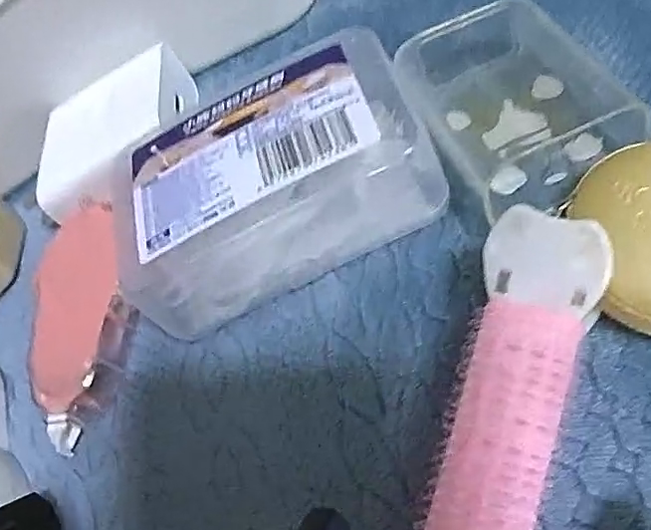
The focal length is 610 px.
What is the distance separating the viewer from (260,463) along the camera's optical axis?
150 millimetres

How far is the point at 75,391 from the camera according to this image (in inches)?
6.62

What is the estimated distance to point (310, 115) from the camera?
0.509ft

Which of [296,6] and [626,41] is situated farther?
[296,6]

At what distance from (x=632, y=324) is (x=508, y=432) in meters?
0.041

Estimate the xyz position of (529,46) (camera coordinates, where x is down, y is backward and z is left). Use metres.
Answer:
(-0.070, -0.177, -0.059)

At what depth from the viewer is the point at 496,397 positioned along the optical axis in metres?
0.114

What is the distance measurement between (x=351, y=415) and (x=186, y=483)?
5.0 centimetres

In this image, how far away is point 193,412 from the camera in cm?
16.4

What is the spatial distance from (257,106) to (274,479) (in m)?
0.097

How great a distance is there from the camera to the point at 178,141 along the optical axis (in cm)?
17.0

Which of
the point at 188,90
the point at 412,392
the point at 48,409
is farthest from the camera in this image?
the point at 188,90

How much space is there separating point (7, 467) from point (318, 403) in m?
0.111

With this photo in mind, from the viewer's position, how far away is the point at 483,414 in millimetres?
114

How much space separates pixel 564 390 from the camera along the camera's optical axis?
112 mm

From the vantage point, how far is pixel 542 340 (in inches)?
4.52

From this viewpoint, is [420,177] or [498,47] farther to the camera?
[498,47]

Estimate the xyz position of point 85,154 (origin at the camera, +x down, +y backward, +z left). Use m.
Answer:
(-0.038, -0.197, 0.083)

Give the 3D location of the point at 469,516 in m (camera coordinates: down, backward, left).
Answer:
(0.047, -0.107, -0.026)

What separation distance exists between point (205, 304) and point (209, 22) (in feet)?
0.373

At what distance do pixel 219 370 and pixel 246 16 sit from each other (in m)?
0.132

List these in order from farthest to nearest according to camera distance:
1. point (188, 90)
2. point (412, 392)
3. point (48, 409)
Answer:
point (188, 90)
point (48, 409)
point (412, 392)

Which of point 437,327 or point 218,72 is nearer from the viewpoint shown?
point 437,327
